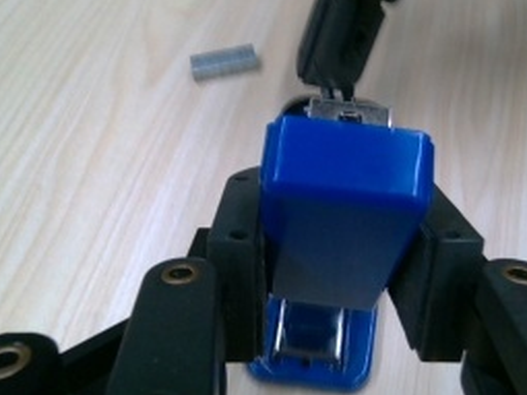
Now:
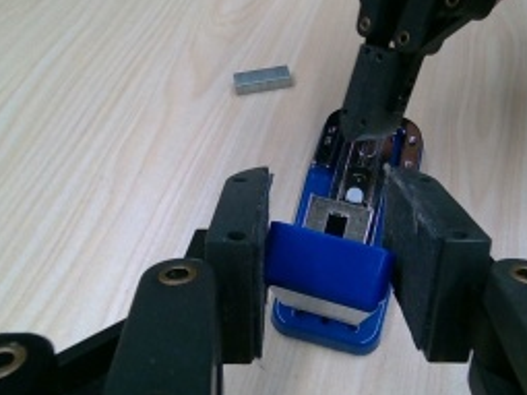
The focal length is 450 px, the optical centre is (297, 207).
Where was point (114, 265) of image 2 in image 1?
[52, 296]
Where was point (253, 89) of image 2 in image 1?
[212, 74]
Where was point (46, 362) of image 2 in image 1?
on the gripper
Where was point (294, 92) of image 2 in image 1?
[261, 78]
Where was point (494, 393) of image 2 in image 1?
on the gripper
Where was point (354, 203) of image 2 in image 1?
moved
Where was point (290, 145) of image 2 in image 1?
[256, 143]
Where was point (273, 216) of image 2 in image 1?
hidden
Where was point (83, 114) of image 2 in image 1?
[18, 110]
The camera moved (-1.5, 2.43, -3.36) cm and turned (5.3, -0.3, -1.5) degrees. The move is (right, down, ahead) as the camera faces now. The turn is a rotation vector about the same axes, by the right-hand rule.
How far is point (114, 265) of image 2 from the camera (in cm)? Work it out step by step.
Match in image 1: (52, 296)
Lens distortion: small
Without the rotation = (52, 296) rotated by (-5.3, 0.3, 1.5) degrees = (47, 333)
Disparity in y = 333 - 265 = 68 px
Pixels from centre = 333 - 207 = 126 px
Depth = (focal length * move down - pixels from centre * move ahead) / disparity = (450 * 2.43 - 126 * (-3.36)) / 68 = (1093.5 - (-423.36)) / 68 = 1516.86 / 68 = 22.3 cm
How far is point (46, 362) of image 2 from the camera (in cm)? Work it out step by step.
Match in image 1: it moves with the camera, so can't triangulate
Depth by eye: about 5.6 cm
